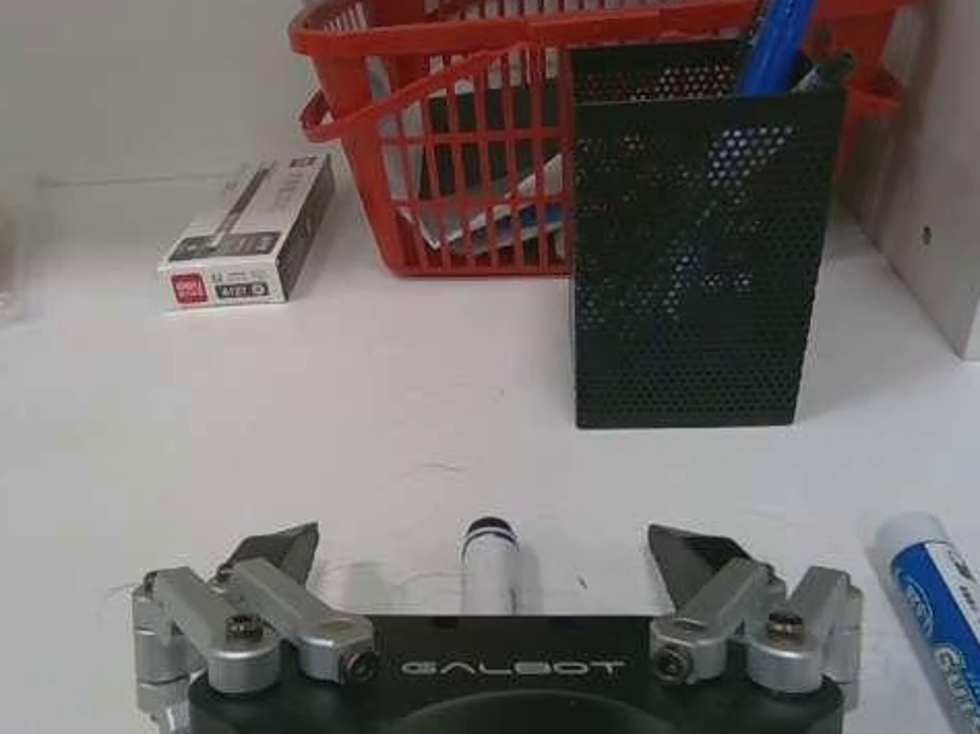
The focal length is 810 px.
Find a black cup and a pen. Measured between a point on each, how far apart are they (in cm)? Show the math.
Black cup: at (687, 230), depth ≈ 23.2 cm
Pen: at (491, 571), depth ≈ 21.3 cm
Offset in the image plane ≈ 10.9 cm
Depth offset = 23.2 − 21.3 = 1.9 cm
Distance = √(offset in the image plane² + depth offset²) = √(10.9² + 1.9²) = 11.1 cm
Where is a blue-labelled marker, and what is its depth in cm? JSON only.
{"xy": [972, 652], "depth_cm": 17.2}
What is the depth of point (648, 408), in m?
0.266
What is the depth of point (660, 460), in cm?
25.7
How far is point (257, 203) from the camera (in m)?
0.422
